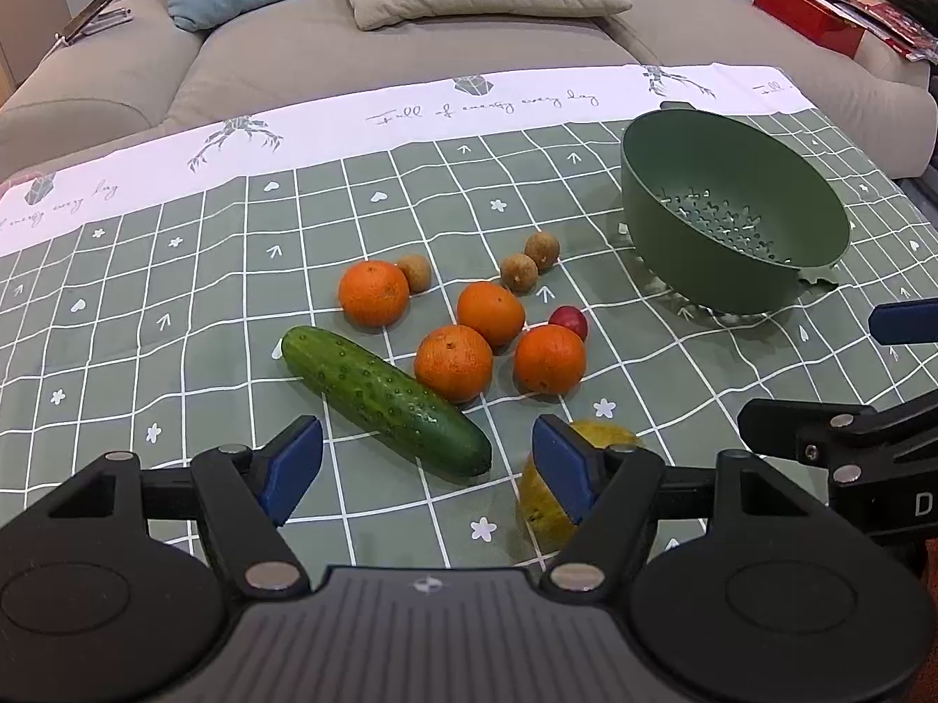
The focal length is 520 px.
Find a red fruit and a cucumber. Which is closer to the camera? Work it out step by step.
Red fruit: pixel (565, 316), depth ≈ 32.5 cm
Cucumber: pixel (376, 394), depth ≈ 27.8 cm
Compare the depths: 27.8 < 32.5
Closer: cucumber
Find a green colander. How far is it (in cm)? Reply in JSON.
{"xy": [731, 218], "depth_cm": 41.6}
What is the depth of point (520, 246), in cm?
39.9
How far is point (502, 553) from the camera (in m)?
0.247
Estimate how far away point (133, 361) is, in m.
0.338
